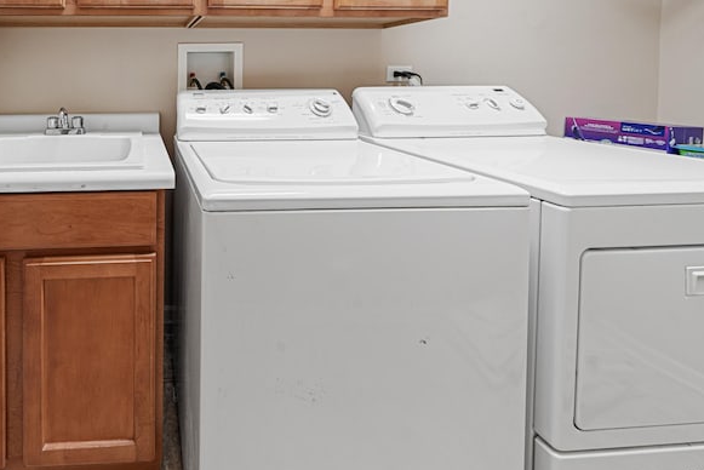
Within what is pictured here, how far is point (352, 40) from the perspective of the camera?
297cm

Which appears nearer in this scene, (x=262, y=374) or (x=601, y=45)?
(x=262, y=374)

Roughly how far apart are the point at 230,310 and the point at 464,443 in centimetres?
49

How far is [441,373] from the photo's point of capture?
155 centimetres

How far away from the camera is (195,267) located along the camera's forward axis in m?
1.61

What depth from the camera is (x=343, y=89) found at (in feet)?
9.82

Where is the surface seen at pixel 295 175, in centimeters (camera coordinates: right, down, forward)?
(-11, -11, 164)

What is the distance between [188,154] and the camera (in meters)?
2.15

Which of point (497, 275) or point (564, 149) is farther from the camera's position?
point (564, 149)

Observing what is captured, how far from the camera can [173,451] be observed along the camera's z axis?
7.32 ft

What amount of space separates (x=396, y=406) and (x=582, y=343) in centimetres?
35

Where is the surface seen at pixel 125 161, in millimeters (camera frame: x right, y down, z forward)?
(-529, -171, 2042)

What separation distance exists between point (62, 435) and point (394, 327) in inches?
35.8

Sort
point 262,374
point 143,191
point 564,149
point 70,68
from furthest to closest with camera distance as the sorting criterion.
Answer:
point 70,68 > point 564,149 > point 143,191 > point 262,374

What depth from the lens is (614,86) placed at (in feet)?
10.6

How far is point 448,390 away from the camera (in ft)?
5.11

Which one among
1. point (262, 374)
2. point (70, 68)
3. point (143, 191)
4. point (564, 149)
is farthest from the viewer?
point (70, 68)

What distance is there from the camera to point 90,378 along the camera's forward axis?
196 centimetres

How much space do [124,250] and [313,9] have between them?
97 centimetres

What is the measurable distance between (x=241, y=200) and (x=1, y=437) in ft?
3.07

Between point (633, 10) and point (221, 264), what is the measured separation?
7.58 ft

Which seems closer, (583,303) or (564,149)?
(583,303)

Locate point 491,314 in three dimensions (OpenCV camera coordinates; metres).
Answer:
(0.25, 0.14, 1.54)
